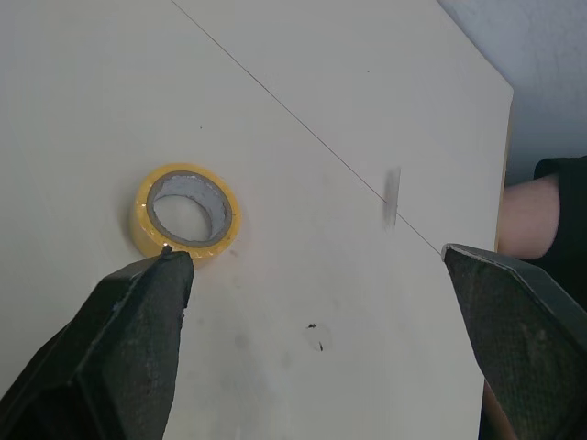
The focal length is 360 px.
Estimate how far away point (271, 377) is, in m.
0.16
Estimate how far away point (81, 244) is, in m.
0.14
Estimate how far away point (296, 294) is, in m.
0.18
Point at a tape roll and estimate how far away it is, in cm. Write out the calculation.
Position in the image: (188, 181)
Endpoints: (134, 203), (239, 224)
Apparent size = sqrt((239 - 134)^2 + (224 - 203)^2) = 107 px
True size: about 4.6 cm
Depth = focal length * true size / apparent size = 360 * 4.6 / 107 = 15.5 cm
